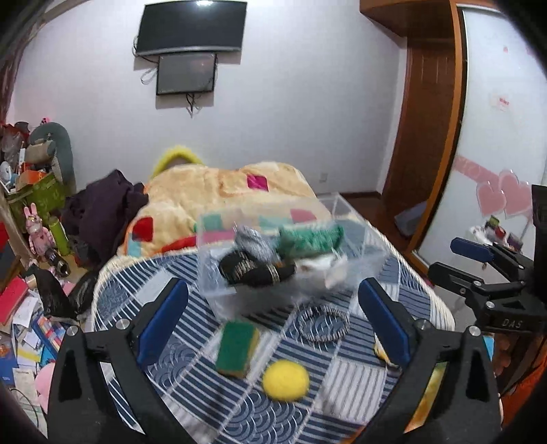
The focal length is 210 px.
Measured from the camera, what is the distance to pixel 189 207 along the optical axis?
67.1cm

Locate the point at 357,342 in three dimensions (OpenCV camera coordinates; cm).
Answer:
(10.8, 15.7, 22.2)

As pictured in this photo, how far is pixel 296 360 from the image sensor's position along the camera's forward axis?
0.208 metres

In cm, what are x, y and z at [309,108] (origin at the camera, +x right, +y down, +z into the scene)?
(28.9, -92.1, 152.7)

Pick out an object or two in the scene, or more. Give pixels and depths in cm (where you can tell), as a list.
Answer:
- beige blanket (212, 191): 73.1 cm
- dark purple garment (102, 208): 50.3 cm
- yellow ball (285, 379): 16.3 cm
- blue patterned quilt (191, 386): 16.9 cm
- grey hair band (323, 323)
- green-and-yellow sponge (236, 348): 19.3 cm

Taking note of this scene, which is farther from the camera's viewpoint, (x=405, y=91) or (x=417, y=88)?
(x=405, y=91)

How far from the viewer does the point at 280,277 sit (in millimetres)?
205

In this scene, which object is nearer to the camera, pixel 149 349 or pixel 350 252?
pixel 149 349

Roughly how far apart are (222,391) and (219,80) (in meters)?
1.574

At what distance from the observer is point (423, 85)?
4.500 feet

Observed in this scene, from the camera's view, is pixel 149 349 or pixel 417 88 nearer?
pixel 149 349

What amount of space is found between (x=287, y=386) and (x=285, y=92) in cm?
168.6

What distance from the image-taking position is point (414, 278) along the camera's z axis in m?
0.303

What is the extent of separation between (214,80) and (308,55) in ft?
2.505

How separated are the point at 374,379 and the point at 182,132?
1577 millimetres

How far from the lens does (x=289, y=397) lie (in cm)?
15.1

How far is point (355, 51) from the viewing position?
4.361 feet

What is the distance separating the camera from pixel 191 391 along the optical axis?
164 mm
